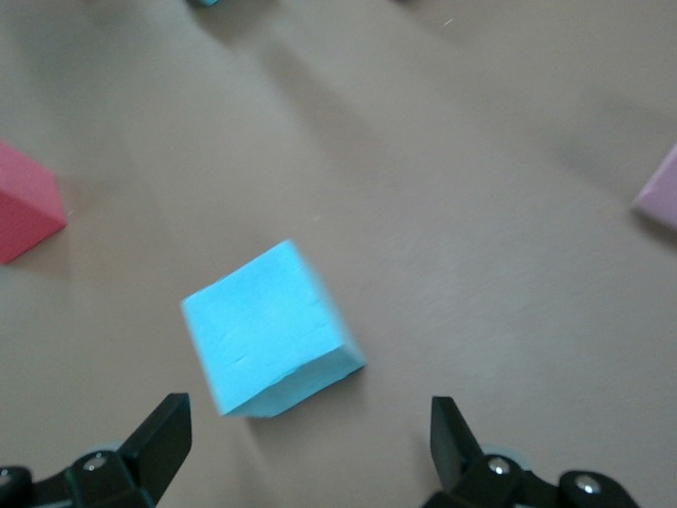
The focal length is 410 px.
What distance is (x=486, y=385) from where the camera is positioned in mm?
208

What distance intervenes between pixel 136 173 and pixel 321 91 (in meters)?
0.157

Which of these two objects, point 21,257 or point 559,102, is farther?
point 21,257

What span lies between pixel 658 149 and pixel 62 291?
0.398 meters

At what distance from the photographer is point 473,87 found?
0.278 m

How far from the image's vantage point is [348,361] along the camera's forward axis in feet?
0.657

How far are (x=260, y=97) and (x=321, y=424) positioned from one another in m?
0.242

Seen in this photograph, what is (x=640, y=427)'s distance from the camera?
0.616ft

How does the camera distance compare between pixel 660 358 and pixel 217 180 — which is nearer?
pixel 660 358

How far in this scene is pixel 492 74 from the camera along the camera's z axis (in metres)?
0.279

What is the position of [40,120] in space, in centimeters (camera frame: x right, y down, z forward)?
(-27.6, -12.4, 37.2)

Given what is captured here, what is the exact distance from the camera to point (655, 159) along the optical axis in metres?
0.232

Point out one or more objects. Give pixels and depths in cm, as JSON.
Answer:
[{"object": "block", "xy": [272, 328], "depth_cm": 18.2}]

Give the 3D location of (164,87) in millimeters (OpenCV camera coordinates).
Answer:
(-152, -145, 350)

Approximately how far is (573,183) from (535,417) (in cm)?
13.4

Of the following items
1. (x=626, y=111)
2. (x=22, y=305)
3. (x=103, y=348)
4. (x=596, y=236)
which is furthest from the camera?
(x=22, y=305)

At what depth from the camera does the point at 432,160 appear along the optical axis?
264 millimetres

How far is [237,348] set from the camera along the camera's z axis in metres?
0.183
